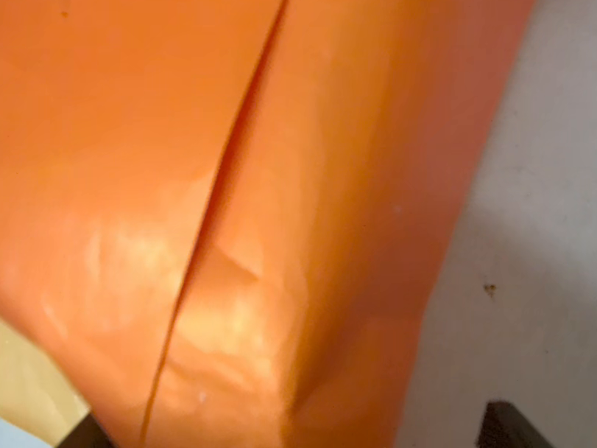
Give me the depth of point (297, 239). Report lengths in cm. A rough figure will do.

7

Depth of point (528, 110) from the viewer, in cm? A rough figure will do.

12

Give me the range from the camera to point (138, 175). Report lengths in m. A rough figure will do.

0.07

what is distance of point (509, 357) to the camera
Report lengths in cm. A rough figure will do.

12

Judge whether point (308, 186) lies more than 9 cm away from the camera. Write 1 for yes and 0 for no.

0

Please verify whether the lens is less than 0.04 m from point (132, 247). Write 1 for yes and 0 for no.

0

